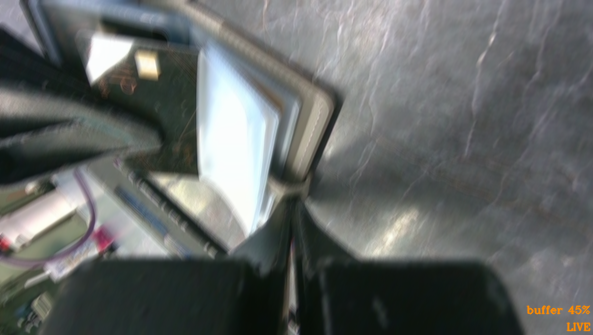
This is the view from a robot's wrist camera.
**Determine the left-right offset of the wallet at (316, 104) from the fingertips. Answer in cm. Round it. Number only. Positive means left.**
-1

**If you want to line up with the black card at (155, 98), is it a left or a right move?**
left

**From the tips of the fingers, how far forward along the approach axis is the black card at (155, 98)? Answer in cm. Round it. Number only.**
4

